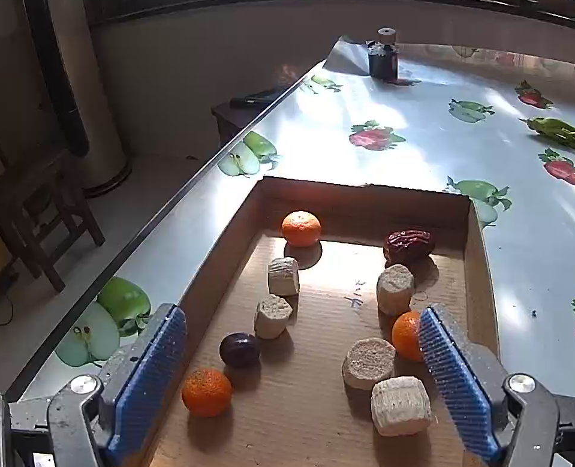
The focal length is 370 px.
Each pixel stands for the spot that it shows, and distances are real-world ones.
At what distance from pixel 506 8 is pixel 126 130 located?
1.999 metres

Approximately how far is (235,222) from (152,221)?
0.094 metres

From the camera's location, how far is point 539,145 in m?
0.426

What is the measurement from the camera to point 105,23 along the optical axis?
1.528 meters

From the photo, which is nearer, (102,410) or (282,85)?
(102,410)

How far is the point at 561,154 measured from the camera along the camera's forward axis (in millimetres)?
404

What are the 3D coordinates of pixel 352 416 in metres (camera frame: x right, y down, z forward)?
(0.039, 0.115, 0.207)

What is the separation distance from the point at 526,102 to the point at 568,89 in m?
0.125

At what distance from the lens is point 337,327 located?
25.9cm

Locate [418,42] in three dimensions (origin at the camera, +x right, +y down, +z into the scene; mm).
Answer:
(469, -685, 1139)

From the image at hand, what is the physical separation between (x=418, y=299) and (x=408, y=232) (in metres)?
0.056

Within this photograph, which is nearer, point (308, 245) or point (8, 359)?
point (308, 245)

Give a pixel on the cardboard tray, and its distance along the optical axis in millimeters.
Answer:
[482,285], 240 millimeters

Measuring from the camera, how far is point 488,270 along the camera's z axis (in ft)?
0.777

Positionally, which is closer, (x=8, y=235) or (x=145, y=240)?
(x=145, y=240)

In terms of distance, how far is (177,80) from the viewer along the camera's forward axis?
1.618 metres

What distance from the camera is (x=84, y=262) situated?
56.95 inches

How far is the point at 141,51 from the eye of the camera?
5.172 ft
